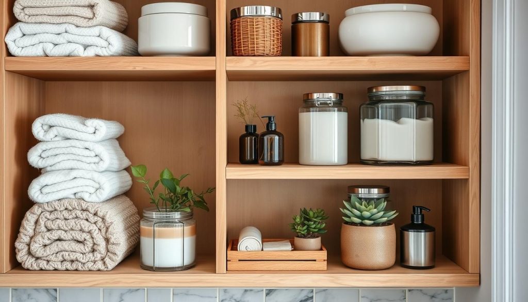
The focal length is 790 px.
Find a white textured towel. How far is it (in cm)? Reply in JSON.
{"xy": [66, 41], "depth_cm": 219.3}
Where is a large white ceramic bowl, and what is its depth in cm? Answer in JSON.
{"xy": [389, 30], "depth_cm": 218.2}
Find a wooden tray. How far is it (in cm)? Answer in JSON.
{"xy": [275, 259], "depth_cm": 220.0}
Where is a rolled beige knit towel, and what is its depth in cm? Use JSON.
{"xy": [78, 234], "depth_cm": 218.6}
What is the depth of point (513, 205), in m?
2.029
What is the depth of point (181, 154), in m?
2.449
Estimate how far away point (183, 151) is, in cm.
244.8
